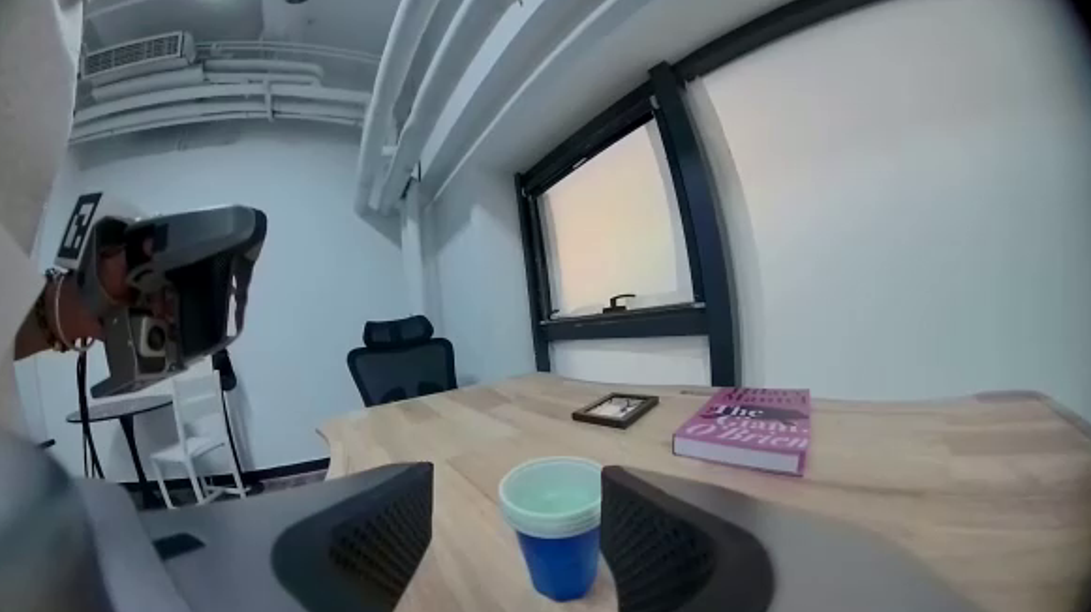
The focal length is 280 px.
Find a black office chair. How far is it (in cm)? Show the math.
Position in the image: (404, 361)
Endpoints: (350, 368), (451, 347)
Size in the image = sqrt((451 - 350)^2 + (368 - 347)^2) = 103 px
True size: about 50.5 cm
Depth = focal length * true size / size in the image = 280 * 50.5 / 103 = 137.3 cm
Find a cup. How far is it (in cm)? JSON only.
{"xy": [556, 530], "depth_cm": 13.6}
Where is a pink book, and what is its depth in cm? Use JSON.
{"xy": [744, 421], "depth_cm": 30.4}
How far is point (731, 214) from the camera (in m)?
0.724
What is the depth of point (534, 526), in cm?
14.1
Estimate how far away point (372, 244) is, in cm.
210.6
